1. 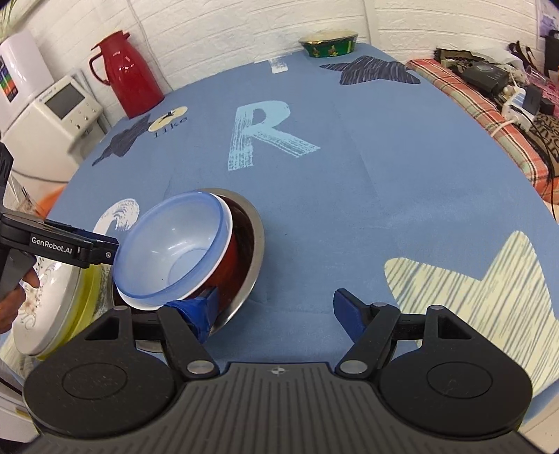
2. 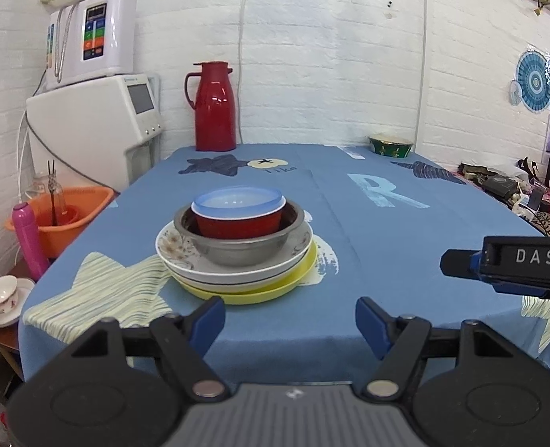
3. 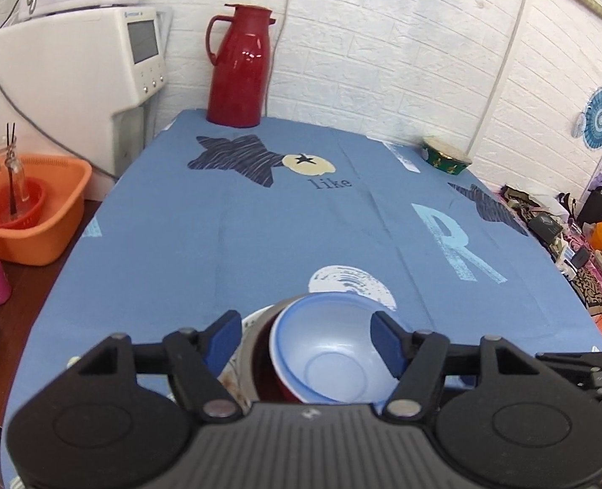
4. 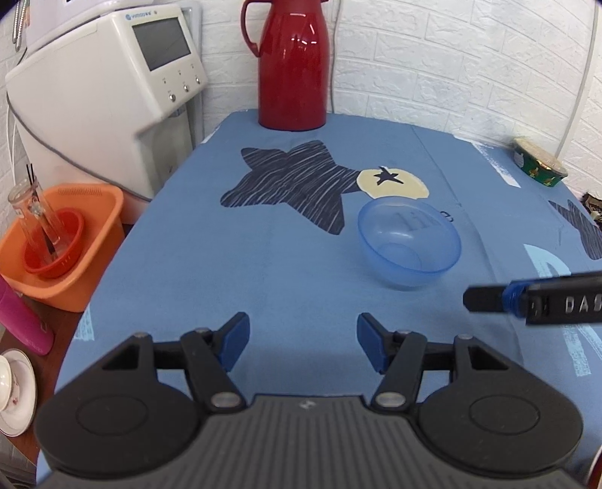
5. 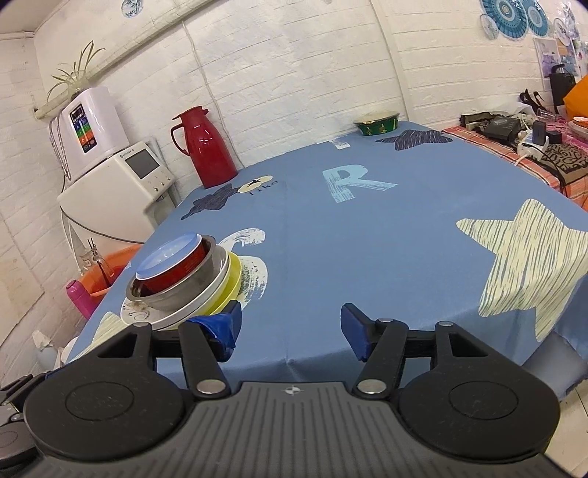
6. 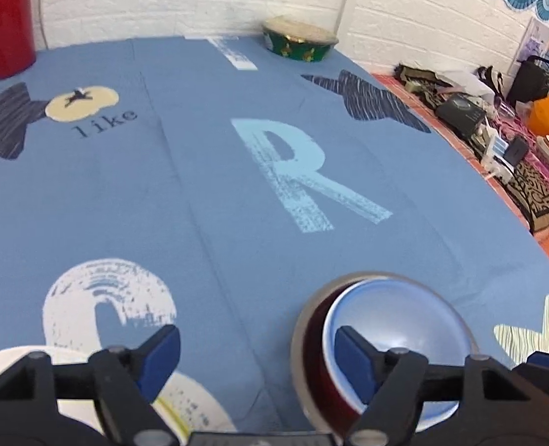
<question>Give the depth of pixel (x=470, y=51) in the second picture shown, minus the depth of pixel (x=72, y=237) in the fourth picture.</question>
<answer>42.2 cm</answer>
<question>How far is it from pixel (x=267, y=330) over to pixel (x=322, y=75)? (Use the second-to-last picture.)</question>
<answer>88.7 cm</answer>
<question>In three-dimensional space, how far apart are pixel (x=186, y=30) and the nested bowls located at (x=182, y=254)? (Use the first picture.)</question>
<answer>74.7 cm</answer>
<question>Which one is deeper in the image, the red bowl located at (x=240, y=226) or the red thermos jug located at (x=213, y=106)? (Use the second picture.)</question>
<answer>The red thermos jug</answer>
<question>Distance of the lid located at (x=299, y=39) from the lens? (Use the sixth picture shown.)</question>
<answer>63.7 cm</answer>
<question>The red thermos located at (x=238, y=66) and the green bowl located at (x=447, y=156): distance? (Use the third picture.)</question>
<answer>56.9 cm</answer>
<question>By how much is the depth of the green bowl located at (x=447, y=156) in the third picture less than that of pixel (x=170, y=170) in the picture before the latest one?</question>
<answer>25.9 cm</answer>
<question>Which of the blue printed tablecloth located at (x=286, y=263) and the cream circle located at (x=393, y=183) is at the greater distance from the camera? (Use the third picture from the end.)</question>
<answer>The cream circle</answer>
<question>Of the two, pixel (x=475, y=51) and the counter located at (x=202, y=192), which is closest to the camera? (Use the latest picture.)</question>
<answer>The counter located at (x=202, y=192)</answer>
